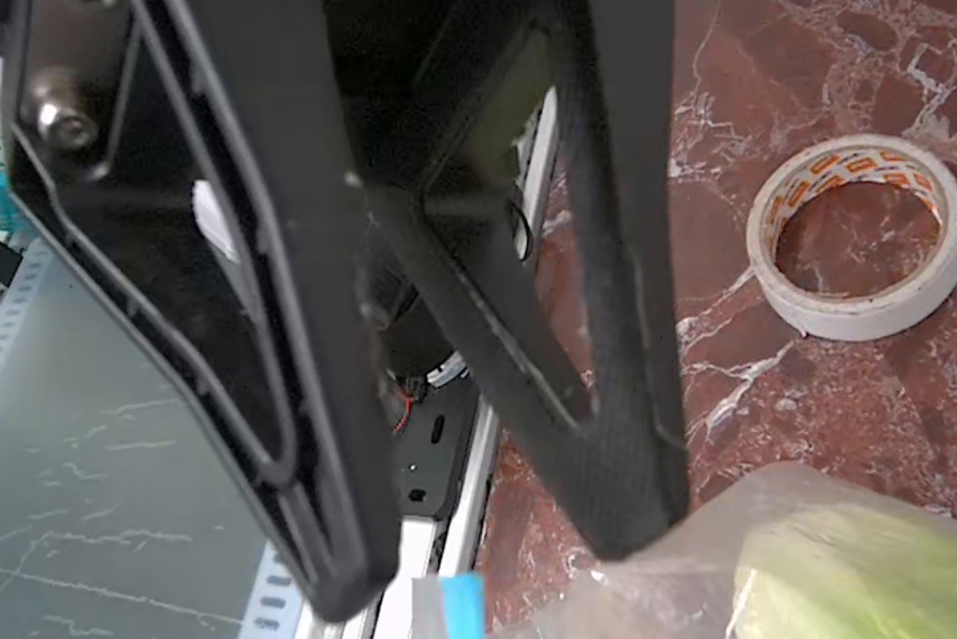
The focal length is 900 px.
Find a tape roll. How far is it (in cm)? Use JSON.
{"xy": [867, 158], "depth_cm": 43.5}
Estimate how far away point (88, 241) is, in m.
0.116
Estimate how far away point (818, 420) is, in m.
0.403
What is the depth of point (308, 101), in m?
0.086
